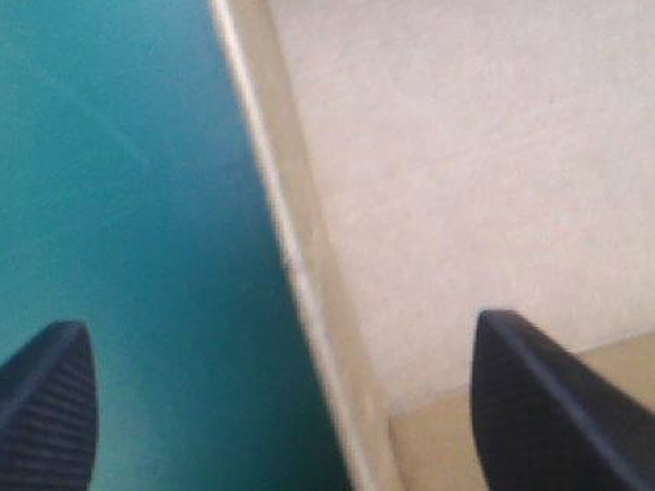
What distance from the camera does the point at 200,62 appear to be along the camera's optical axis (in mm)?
270

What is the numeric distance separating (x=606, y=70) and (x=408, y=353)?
0.384ft

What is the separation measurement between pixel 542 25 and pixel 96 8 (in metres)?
0.16

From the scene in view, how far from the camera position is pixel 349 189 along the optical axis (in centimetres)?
26.7

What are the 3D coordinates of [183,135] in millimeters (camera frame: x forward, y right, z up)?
(271, -52, 40)

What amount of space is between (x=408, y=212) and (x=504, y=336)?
16.1 centimetres

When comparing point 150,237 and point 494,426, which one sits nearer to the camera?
point 494,426

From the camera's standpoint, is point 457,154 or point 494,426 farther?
point 457,154

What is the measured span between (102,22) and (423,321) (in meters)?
0.16

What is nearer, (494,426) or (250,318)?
(494,426)

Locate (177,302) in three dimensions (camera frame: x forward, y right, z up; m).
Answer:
(0.273, -0.054, -0.020)

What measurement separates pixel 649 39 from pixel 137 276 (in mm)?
194

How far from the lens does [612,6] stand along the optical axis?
262 millimetres

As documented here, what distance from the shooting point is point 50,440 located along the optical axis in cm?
10.0

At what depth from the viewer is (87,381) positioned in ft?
0.38

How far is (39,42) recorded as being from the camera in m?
0.27

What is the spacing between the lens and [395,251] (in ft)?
0.88

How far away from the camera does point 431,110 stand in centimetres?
26.5

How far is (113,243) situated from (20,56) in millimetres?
78

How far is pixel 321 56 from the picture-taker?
0.27 m

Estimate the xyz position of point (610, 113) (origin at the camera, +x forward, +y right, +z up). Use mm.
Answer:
(264, 95, 45)
